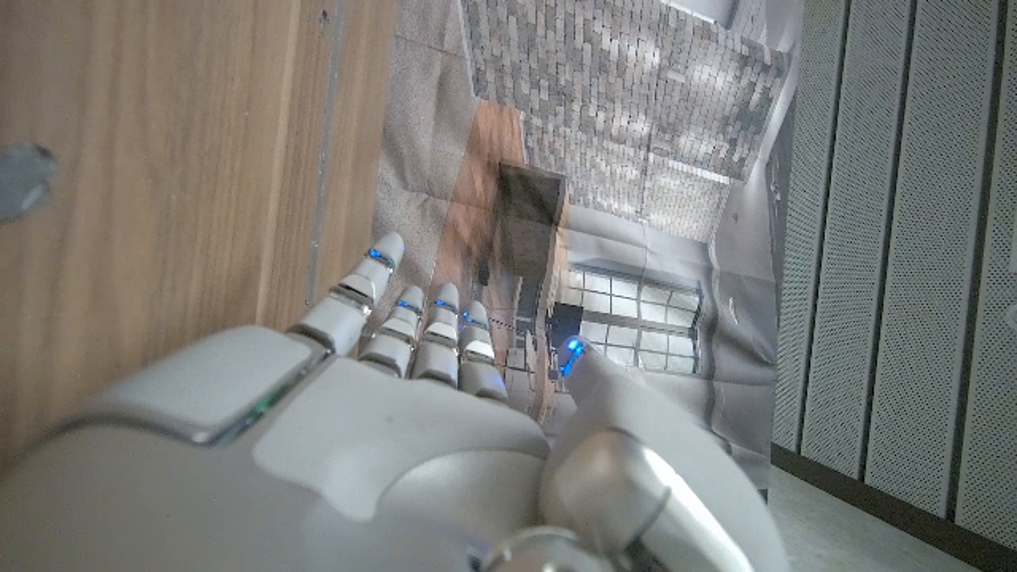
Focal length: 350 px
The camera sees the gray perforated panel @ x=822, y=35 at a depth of 53.1 inches.
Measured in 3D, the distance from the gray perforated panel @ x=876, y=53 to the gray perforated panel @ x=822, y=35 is 9.2 inches.
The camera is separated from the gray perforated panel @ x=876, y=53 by 46.7 inches.
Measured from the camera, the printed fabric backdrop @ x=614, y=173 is 25.5 inches away.
